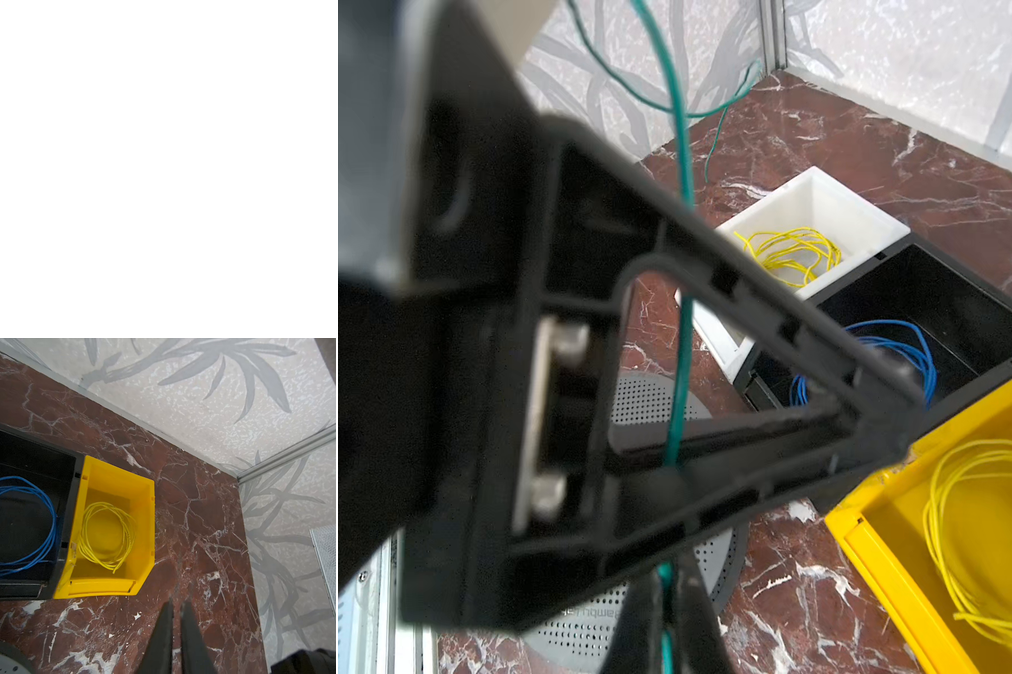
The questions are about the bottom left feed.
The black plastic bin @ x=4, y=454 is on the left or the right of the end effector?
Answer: left
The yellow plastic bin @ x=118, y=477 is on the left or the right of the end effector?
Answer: left
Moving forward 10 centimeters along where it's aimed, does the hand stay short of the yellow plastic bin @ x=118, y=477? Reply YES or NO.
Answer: YES
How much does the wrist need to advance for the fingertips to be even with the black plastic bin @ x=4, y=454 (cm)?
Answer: 19.3
